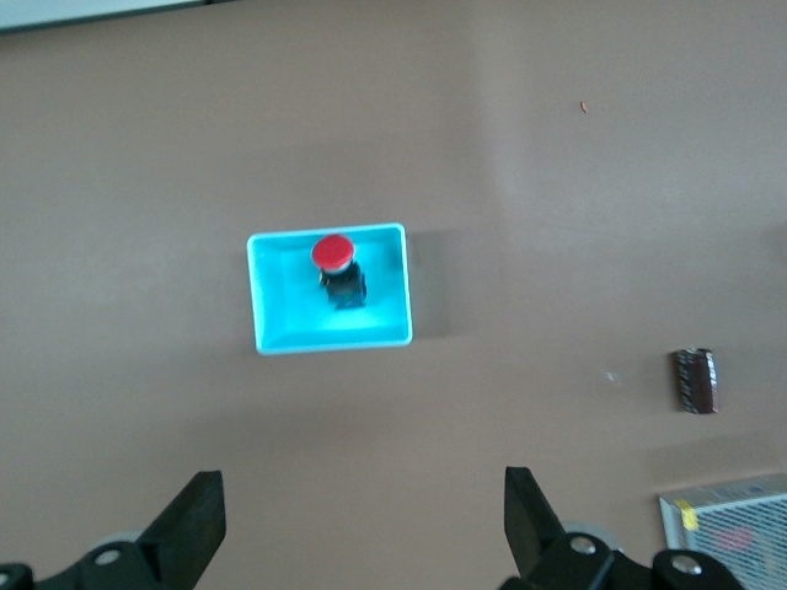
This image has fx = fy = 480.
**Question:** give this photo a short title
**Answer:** red button in a blue tray

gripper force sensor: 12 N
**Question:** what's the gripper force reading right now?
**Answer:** 12 N

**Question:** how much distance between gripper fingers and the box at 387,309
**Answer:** ~0.336 m

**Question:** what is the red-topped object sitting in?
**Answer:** it's sitting in a small, bright blue rectangular tray.

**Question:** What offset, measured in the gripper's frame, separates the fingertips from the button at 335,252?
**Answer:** left: 0.045 m, up: 0.082 m and forward: 0.263 m

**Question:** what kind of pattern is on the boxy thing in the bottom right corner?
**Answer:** it has a fine grid or mesh-like pattern on its face.

